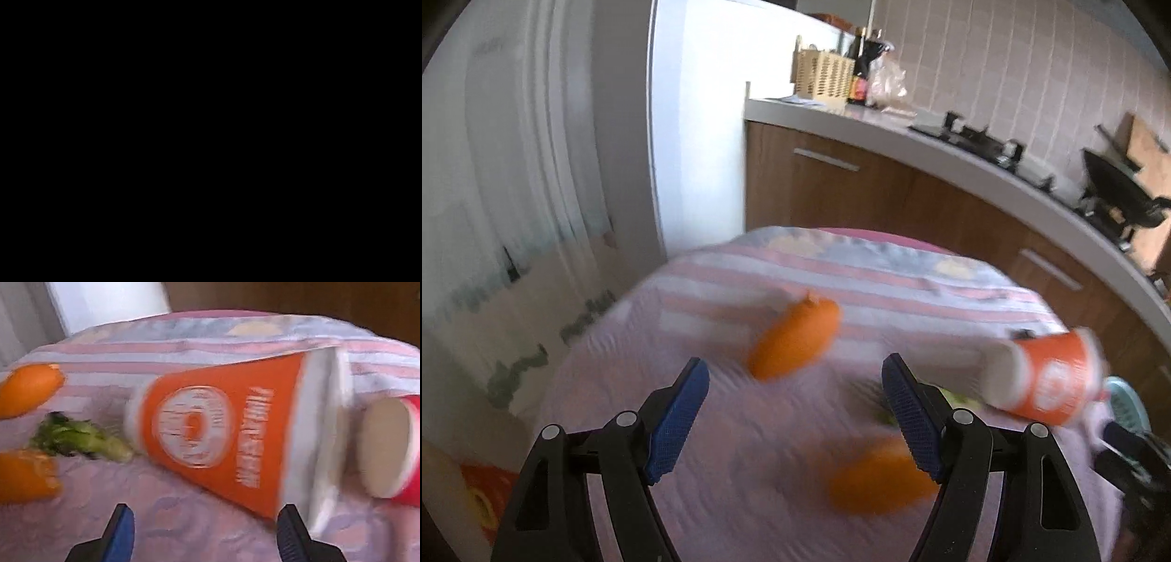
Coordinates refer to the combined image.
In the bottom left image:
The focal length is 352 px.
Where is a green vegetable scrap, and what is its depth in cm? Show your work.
Position in the image: (79, 439)
Edge pixels: (79, 456), (90, 421)
Size in pixels = √((90 − 79)² + (456 − 421)²) = 37 px
Actual size ≈ 2.7 cm
Depth = focal length × actual size / size in pixels = 352 × 2.7 / 37 = 25.7 cm
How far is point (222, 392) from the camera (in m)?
0.175
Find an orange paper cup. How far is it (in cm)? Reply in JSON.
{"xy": [238, 430], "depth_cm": 16.5}
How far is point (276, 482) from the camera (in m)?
0.158
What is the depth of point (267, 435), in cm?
15.8
